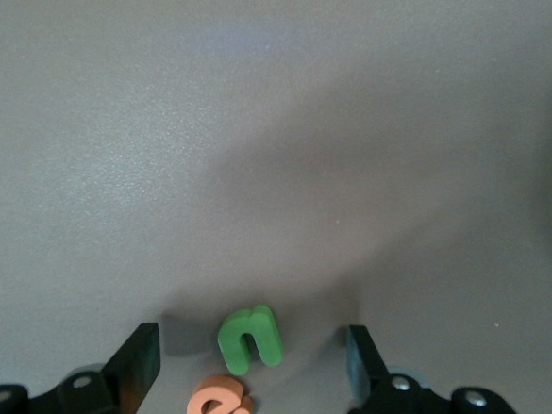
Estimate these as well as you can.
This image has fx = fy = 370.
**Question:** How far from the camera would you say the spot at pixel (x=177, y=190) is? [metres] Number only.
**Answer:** 0.148

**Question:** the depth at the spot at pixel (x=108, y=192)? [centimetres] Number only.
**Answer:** 15.1

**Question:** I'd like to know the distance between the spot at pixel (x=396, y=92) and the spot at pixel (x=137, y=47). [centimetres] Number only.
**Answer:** 10.1

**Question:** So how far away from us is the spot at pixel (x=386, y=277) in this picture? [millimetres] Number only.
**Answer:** 148

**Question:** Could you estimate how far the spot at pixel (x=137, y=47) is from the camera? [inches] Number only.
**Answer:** 5.5

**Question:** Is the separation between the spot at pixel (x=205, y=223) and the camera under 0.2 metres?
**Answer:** yes

